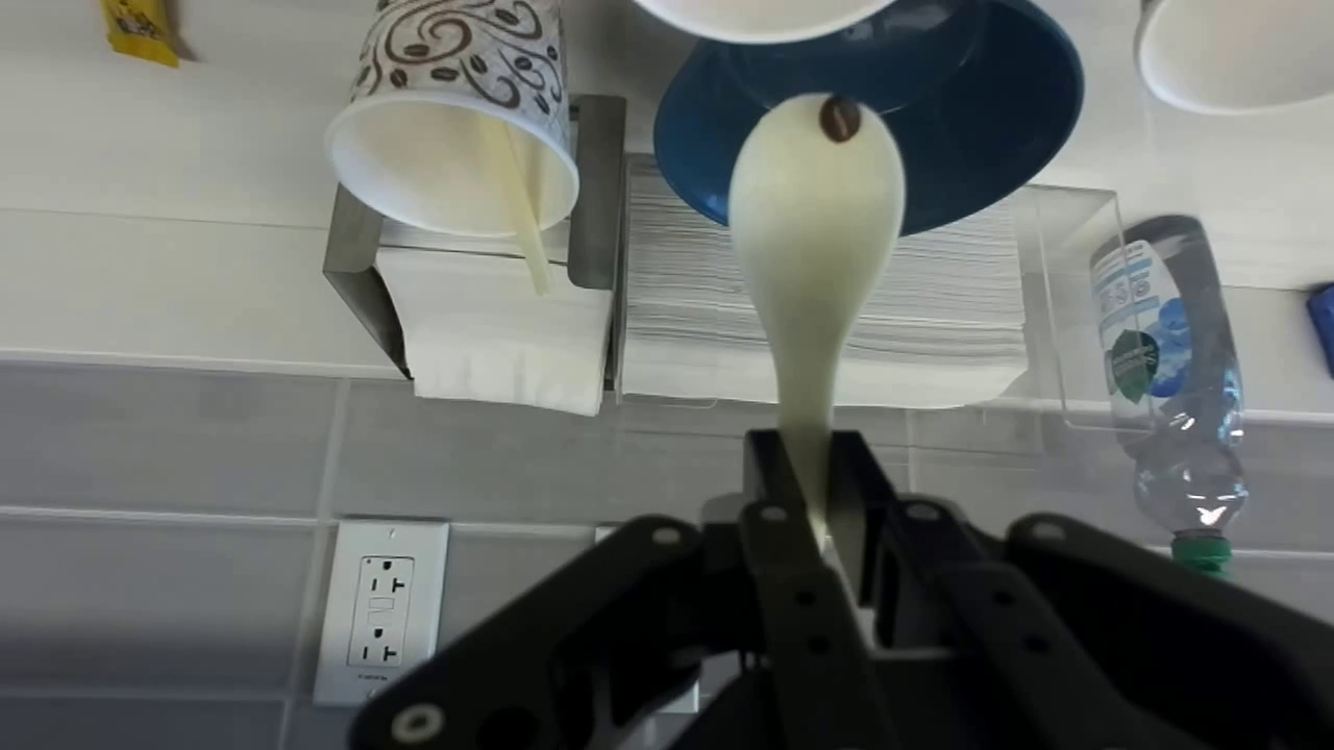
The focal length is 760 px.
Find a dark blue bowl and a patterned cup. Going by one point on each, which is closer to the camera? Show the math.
Dark blue bowl: pixel (984, 131), depth ≈ 36.1 cm
Patterned cup: pixel (461, 55), depth ≈ 24.4 cm
Depths: 24.4 < 36.1
Closer: patterned cup
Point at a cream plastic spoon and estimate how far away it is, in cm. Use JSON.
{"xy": [817, 173], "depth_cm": 16.9}
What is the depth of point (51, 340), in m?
0.486
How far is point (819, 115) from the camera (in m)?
0.171
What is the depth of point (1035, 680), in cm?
8.1
